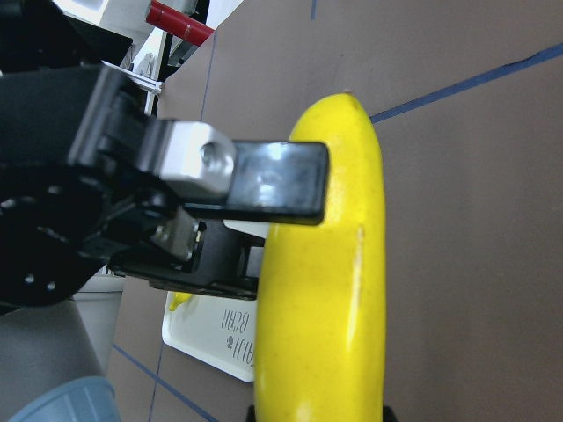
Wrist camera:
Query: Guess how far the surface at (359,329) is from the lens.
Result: The surface at (359,329) is at a depth of 0.120 metres.
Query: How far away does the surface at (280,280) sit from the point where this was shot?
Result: The surface at (280,280) sits 0.133 metres from the camera.
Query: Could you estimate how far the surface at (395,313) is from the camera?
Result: From where the picture was taken, the surface at (395,313) is about 0.376 metres away.
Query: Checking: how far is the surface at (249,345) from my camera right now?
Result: Relative to the camera, the surface at (249,345) sits at a depth of 0.562 metres.
